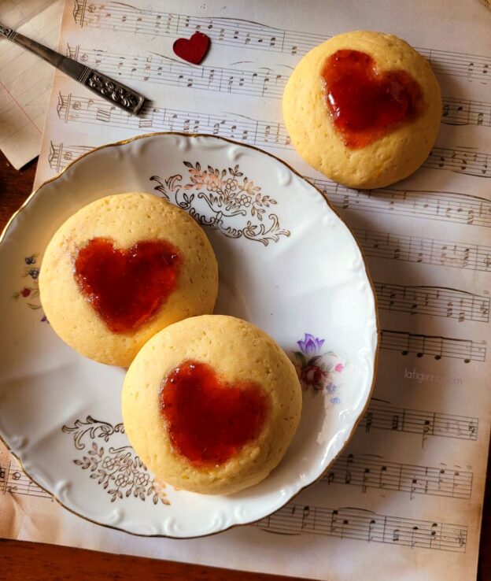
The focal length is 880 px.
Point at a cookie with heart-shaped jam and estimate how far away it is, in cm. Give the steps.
Location: (126, 275)
Endpoints: (47, 317), (203, 232)
Apparent span = sqrt((203 - 47)**2 + (317 - 232)**2) = 178 px
Physical span ~ 7.8 cm
Distance from the camera = focal length * physical span / apparent span = 880 * 7.8 / 178 = 38.6 cm
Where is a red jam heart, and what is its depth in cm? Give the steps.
Location: (210, 413)
Endpoints: (160, 391), (258, 434)
Apparent span = sqrt((258 - 160)**2 + (434 - 391)**2) = 107 px
Physical span ~ 4.5 cm
Distance from the camera = focal length * physical span / apparent span = 880 * 4.5 / 107 = 37.0 cm
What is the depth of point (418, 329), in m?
0.431
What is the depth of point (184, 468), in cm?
37.7
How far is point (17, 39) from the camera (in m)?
0.432
